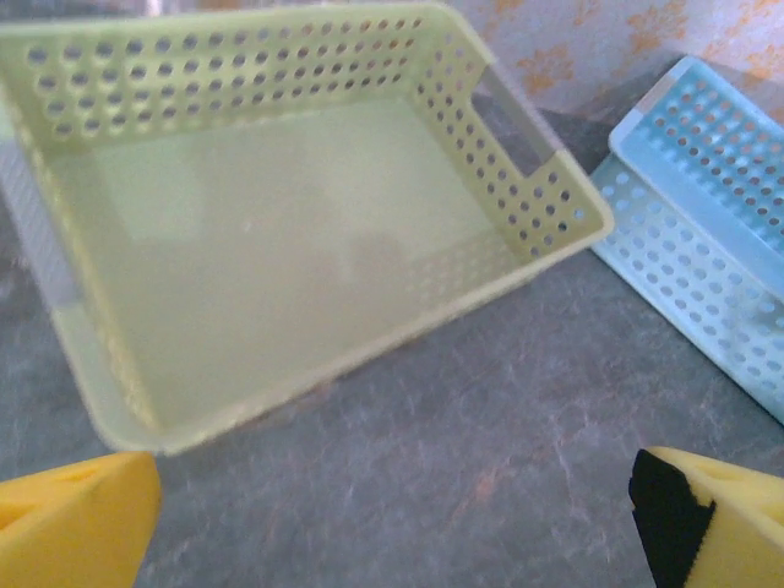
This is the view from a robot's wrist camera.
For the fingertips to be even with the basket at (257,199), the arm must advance 0.240 m.
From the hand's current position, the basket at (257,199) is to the left.
